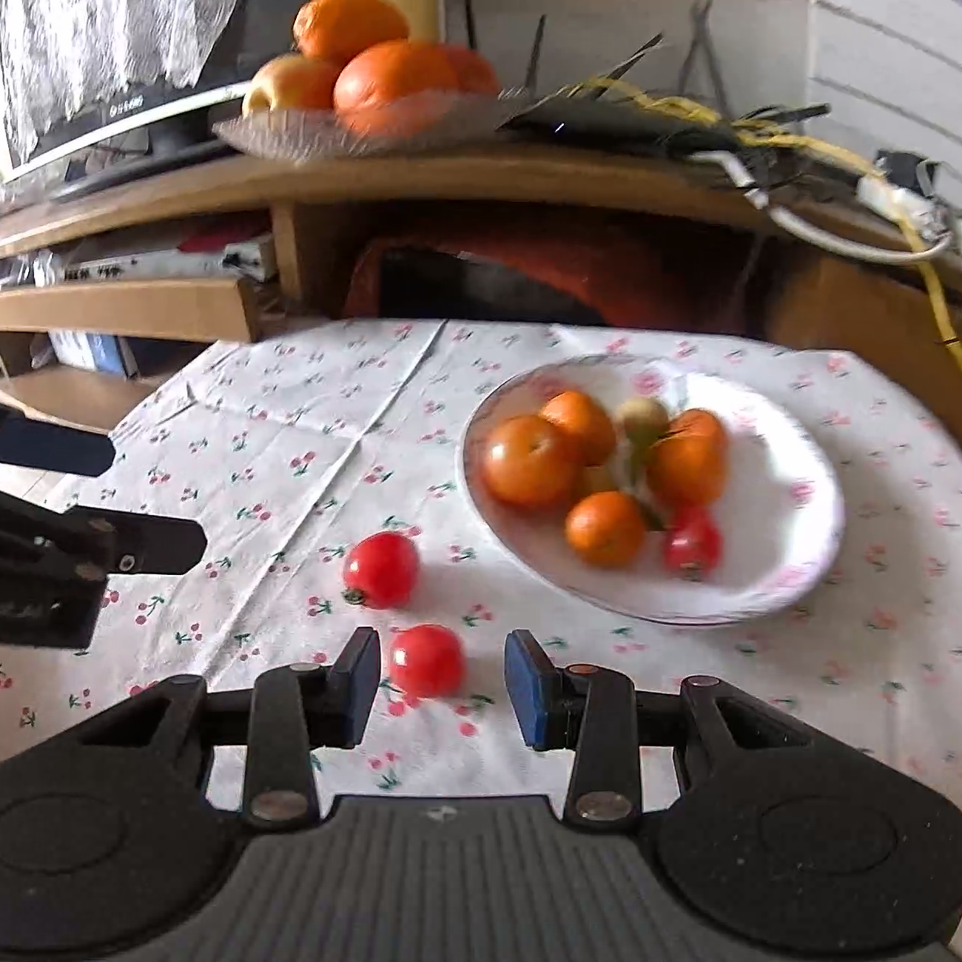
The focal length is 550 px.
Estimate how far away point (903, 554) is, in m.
0.217
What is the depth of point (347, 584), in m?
0.223
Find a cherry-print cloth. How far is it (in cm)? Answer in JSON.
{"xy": [303, 442], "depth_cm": 31.2}
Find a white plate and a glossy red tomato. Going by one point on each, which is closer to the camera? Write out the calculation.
White plate: at (779, 509), depth ≈ 23.2 cm
Glossy red tomato: at (426, 666), depth ≈ 19.1 cm
Depths: 19.1 < 23.2
Closer to the camera: glossy red tomato
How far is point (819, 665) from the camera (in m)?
0.188
